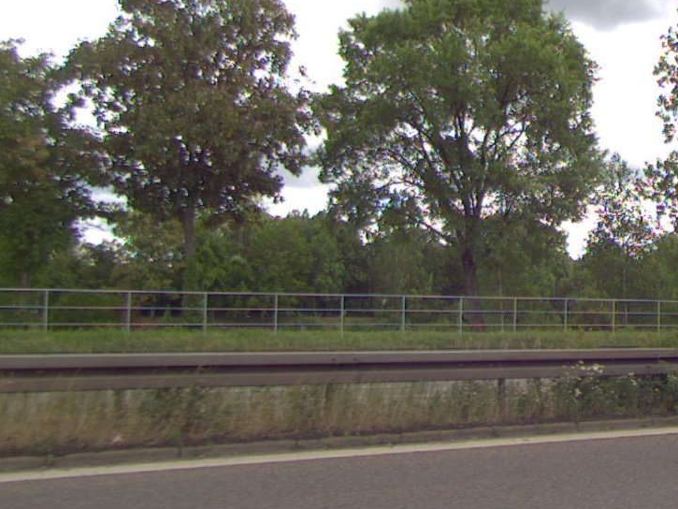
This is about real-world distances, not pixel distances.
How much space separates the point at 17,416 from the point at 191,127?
68.2 feet

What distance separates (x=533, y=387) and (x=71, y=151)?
25.7 m

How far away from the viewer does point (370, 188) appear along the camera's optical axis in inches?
1430

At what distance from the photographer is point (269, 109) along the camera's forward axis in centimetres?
2996

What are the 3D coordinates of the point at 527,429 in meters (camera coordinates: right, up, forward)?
(1.89, -1.69, 9.06)

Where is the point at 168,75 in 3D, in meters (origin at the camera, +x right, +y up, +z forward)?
(-5.15, 5.39, 31.07)

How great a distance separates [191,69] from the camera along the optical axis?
112 feet

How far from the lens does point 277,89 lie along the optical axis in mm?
30296

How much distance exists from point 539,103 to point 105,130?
14035 mm

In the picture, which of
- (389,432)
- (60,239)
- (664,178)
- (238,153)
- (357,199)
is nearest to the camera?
(389,432)

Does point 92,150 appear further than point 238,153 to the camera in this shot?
Yes

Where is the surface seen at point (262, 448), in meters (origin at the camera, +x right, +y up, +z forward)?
(-0.63, -1.60, 8.20)

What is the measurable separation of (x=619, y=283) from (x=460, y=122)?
11.5 metres

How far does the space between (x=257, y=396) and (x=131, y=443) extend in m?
1.24

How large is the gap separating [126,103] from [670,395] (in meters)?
22.8

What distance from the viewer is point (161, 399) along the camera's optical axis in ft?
28.7

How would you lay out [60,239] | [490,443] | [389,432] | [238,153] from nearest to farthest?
[490,443] < [389,432] < [238,153] < [60,239]

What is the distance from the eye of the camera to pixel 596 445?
26.3 feet

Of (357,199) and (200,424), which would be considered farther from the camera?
(357,199)

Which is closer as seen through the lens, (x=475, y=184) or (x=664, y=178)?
(x=475, y=184)

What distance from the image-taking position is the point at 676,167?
4768 cm

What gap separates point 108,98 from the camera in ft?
112

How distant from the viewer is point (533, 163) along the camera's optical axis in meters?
35.7
